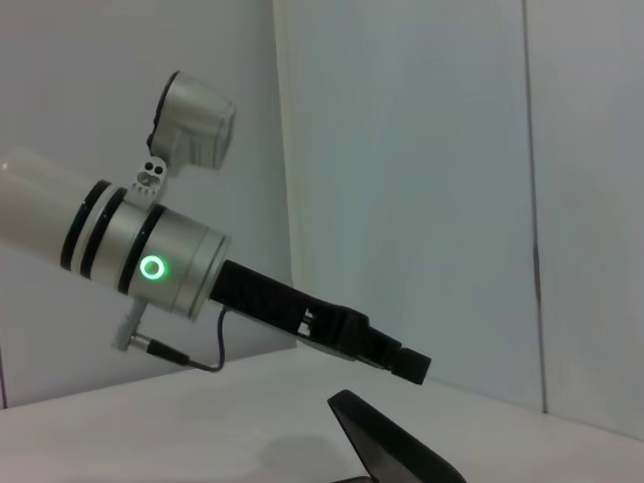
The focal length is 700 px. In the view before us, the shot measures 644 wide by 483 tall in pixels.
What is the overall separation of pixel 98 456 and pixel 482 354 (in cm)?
37.3

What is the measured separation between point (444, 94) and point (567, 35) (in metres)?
0.15

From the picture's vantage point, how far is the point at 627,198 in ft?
1.79

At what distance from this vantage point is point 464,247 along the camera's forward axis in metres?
0.70

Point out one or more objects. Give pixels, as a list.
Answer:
- case [397, 470]

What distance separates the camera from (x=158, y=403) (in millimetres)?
759

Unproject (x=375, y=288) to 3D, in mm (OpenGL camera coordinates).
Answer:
(64, -56, -840)

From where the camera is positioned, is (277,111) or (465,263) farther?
(277,111)

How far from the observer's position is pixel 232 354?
931mm

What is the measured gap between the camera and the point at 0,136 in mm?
752

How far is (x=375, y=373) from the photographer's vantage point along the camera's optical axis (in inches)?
32.59

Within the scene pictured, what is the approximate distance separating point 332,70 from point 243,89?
13.0cm

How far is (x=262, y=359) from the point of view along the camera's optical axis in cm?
92.4

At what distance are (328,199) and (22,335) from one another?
389 millimetres

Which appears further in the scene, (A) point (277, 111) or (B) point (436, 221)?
(A) point (277, 111)

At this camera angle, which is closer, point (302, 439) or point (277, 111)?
point (302, 439)

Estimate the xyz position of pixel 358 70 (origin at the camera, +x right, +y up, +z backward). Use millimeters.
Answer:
(41, 197, -811)

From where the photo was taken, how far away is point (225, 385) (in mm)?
806
